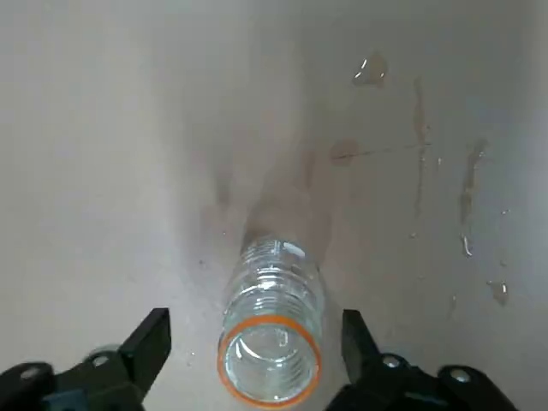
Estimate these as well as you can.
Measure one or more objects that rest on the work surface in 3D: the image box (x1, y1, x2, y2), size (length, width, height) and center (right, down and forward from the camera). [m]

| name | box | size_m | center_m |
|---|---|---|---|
| clear glass jar | [217, 237, 325, 408] | [0.063, 0.042, 0.101] | [0.005, 0.057, 0.179] |

